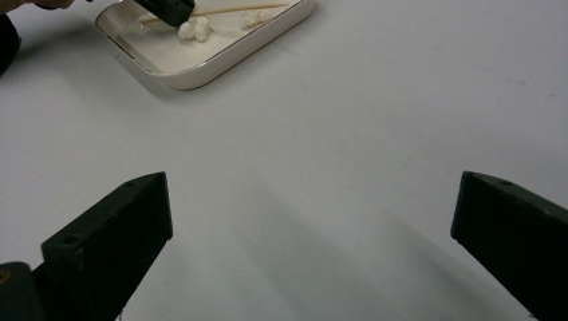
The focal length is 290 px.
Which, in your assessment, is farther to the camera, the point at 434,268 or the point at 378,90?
the point at 378,90

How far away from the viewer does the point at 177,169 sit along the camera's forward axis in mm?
155

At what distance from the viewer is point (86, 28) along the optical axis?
27.8 cm

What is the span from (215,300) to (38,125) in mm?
183

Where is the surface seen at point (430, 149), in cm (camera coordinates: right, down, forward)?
(7.0, -0.5, 13.7)

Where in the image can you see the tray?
[221,56]

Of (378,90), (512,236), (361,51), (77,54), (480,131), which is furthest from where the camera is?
(77,54)

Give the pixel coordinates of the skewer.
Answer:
[216, 11]

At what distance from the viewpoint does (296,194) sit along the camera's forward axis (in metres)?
0.134

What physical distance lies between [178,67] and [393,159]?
16.0 centimetres

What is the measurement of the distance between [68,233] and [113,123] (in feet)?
0.493

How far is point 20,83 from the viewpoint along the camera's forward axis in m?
0.235

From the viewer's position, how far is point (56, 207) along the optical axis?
15.2 cm

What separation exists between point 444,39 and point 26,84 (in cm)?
31.4

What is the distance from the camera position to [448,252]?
10.9 cm

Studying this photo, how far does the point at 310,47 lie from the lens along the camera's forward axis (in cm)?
20.1

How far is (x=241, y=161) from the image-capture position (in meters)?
0.151

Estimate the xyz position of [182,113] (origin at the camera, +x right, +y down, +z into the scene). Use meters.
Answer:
(-0.063, -0.029, 0.181)

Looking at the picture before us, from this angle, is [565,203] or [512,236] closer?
[512,236]
